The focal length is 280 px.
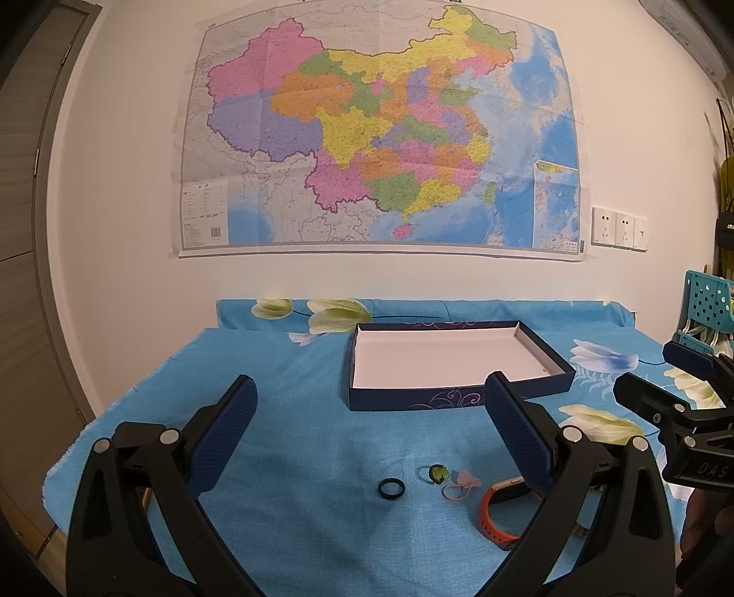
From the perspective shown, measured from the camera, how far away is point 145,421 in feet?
0.735

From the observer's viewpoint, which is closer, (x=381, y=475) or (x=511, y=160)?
(x=381, y=475)

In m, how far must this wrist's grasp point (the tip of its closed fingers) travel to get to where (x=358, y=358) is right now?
0.283

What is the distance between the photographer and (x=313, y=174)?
0.491m

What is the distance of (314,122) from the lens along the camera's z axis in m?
0.461

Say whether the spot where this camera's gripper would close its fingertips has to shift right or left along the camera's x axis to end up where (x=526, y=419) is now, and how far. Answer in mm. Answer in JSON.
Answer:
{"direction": "right", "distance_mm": 49}

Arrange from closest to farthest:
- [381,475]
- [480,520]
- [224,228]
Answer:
[480,520] < [381,475] < [224,228]

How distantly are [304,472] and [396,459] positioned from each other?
8.4cm

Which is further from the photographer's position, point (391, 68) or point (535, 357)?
point (391, 68)

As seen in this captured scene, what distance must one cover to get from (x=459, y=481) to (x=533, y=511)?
7.3 cm

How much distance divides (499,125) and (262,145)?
475 millimetres

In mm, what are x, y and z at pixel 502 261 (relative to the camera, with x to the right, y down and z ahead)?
(268, -70, 521)

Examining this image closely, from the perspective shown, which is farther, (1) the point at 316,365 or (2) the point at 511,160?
(2) the point at 511,160

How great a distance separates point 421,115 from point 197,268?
1.867ft

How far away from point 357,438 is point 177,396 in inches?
9.17

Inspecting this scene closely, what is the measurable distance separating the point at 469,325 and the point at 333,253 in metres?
0.281

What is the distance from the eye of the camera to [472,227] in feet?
1.658

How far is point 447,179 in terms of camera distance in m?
0.482

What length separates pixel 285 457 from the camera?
0.221 metres

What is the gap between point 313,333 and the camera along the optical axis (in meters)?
0.539

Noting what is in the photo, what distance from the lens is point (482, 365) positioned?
0.380 metres

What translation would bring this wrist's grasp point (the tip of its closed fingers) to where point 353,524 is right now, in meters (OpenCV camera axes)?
(-0.011, 0.133, 0.027)

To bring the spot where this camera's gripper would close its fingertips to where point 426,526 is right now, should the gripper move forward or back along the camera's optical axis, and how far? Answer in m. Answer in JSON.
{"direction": "forward", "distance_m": 0.023}

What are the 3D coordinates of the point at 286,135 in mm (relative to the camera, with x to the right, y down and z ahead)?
(-160, -312, 470)

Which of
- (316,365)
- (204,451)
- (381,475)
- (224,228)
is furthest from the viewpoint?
(224,228)

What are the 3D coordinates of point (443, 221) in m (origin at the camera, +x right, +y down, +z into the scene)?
(0.140, -0.140, 0.505)

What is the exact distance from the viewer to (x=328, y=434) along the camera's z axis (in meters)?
0.258
